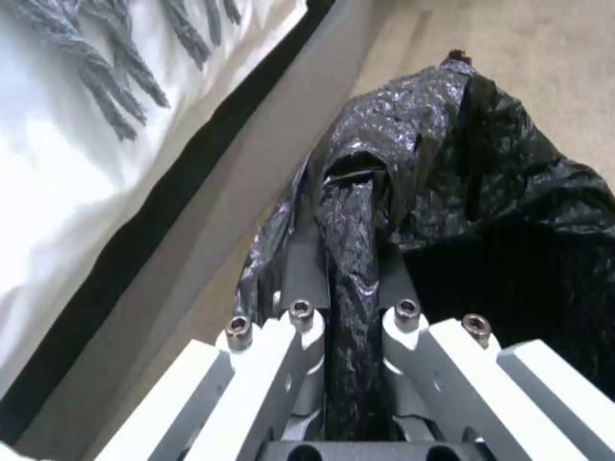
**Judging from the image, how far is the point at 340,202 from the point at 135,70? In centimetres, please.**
About 28.2 centimetres

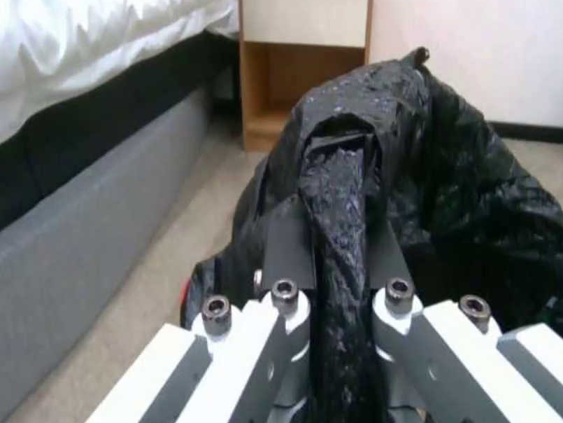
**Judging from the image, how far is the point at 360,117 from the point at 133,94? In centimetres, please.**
About 69.6 centimetres

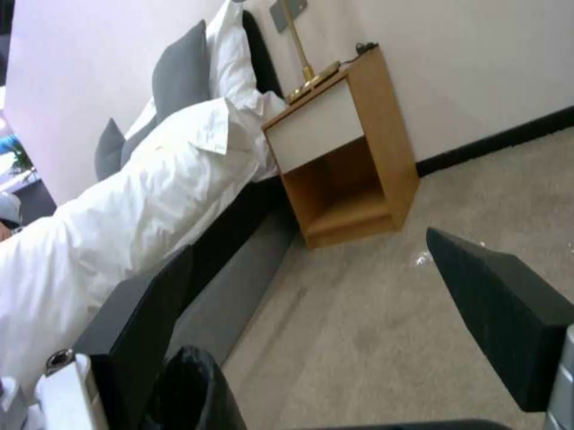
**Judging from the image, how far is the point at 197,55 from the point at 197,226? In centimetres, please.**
About 62.9 centimetres

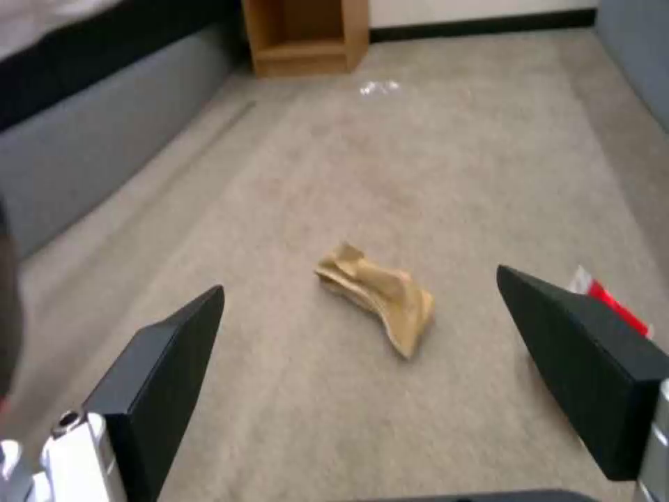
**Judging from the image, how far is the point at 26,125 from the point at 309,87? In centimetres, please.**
About 79.0 centimetres

